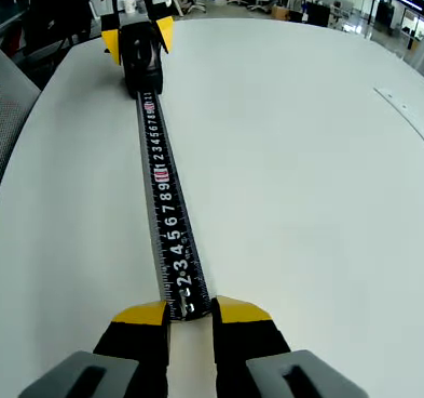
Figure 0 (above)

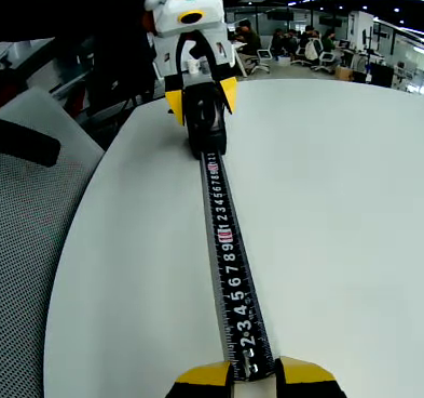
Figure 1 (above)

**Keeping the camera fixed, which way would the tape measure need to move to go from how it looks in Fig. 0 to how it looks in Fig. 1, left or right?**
right

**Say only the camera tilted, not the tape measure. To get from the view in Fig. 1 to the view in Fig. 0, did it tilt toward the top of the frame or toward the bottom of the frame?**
toward the bottom of the frame

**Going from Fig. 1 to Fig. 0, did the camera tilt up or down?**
down

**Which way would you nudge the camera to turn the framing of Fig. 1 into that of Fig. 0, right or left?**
right

